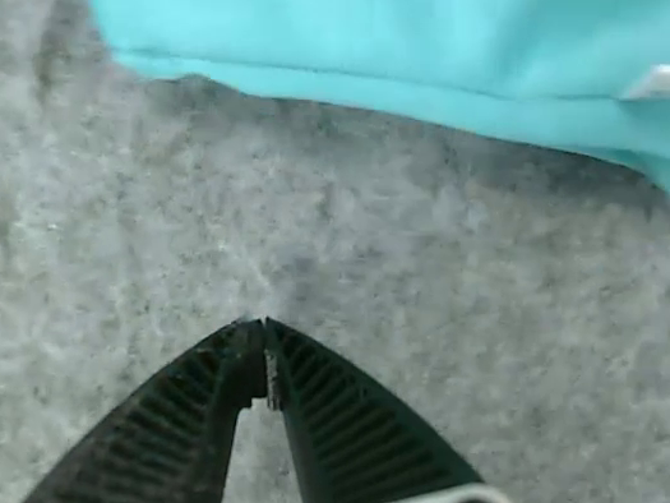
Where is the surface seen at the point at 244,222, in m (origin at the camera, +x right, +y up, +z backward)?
(-0.021, 0.007, -0.131)

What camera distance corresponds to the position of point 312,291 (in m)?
0.14

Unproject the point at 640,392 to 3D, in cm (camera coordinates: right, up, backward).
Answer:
(8.0, -3.7, -15.6)

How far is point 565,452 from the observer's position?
0.509ft

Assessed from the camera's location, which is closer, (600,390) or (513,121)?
(513,121)

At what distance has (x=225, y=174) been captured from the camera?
0.421 feet

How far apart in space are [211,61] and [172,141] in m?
0.03

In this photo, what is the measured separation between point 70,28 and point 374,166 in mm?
71

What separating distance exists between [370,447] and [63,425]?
0.08m

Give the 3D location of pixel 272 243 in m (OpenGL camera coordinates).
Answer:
(-0.014, 0.002, -0.133)

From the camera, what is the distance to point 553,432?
0.15 metres

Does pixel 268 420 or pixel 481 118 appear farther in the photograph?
pixel 268 420

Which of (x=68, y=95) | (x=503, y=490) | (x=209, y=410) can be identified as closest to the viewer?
(x=209, y=410)

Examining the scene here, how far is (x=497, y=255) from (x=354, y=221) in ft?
0.12

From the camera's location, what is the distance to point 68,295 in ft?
0.41

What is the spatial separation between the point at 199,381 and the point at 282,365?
17 mm

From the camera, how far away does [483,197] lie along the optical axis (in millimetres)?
141

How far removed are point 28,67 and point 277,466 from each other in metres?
0.11

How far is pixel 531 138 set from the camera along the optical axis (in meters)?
0.11

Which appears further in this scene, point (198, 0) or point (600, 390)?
point (600, 390)

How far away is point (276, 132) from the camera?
12.9 centimetres

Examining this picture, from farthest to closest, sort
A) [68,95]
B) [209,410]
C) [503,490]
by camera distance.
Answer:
1. [503,490]
2. [68,95]
3. [209,410]

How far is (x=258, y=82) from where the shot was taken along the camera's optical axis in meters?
0.10
